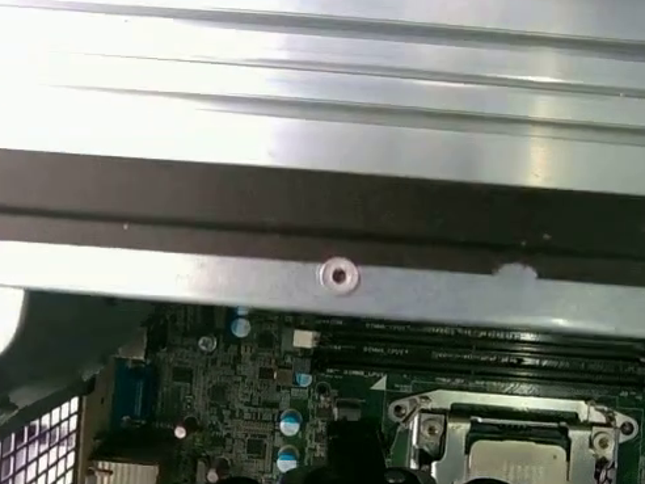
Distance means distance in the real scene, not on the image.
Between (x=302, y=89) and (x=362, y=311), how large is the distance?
0.187m

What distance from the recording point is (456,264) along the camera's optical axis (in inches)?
2.67

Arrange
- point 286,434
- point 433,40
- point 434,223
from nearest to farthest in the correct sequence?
point 434,223, point 286,434, point 433,40

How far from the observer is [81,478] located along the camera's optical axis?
0.596ft

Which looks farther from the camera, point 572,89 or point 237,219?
point 572,89

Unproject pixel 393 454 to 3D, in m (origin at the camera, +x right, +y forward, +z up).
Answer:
(0.029, 0.215, -0.088)

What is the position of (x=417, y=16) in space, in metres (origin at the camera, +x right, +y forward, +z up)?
(0.044, 0.240, 0.105)

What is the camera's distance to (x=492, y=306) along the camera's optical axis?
0.223 ft

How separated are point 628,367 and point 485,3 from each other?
0.172 m

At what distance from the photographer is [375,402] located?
0.215 meters

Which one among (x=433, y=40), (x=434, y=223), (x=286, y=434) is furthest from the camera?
(x=433, y=40)

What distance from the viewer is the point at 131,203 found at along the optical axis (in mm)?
68

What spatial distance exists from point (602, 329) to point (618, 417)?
7.07 inches

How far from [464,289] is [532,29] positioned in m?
0.217

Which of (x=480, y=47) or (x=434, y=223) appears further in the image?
(x=480, y=47)

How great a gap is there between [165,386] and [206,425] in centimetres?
2.3

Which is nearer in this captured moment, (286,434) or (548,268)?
(548,268)

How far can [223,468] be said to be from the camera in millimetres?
213

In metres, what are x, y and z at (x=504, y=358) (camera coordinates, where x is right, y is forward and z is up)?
(0.075, 0.214, -0.048)

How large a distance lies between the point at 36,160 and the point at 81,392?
0.134 metres

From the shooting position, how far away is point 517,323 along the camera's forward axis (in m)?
0.068

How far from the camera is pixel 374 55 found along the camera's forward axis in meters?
0.241

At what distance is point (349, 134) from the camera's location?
0.238 meters
